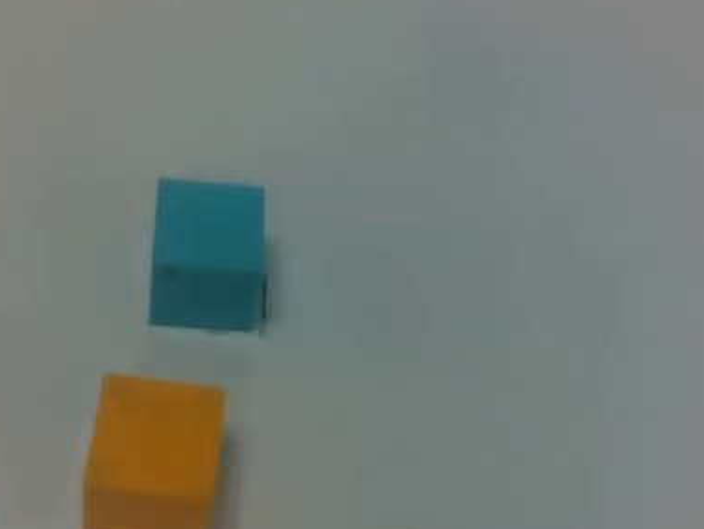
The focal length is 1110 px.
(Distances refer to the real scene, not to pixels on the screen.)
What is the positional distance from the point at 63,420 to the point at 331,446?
96 millimetres

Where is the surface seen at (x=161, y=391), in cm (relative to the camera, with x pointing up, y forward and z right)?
(-4.1, 35.8, -6.2)

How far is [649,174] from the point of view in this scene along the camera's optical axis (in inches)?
20.36

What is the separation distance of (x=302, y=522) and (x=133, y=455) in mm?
70

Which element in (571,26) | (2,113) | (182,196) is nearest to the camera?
(182,196)

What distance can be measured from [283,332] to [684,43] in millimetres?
281

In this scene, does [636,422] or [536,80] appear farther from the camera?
[536,80]

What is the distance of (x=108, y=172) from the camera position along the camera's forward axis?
0.464m

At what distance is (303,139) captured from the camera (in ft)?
1.628

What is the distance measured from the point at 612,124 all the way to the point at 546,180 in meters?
0.054

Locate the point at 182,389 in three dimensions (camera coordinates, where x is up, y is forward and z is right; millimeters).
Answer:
(-41, 360, -56)

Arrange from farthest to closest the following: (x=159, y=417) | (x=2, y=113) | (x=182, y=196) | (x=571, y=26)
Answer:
(x=571, y=26) > (x=2, y=113) > (x=182, y=196) > (x=159, y=417)

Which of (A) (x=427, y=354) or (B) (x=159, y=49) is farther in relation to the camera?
(B) (x=159, y=49)

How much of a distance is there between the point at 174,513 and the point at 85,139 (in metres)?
0.190

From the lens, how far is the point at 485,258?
0.470 m

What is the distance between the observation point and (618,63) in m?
0.563

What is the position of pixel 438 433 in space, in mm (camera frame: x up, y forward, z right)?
(-63, 411, 32)

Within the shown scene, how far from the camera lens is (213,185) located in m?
0.415

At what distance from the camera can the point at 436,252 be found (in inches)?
18.40

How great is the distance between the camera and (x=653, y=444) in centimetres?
42.3

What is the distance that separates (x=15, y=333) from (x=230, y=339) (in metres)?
0.079

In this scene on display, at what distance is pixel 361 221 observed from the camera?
472 mm

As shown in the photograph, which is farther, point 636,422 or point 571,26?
point 571,26
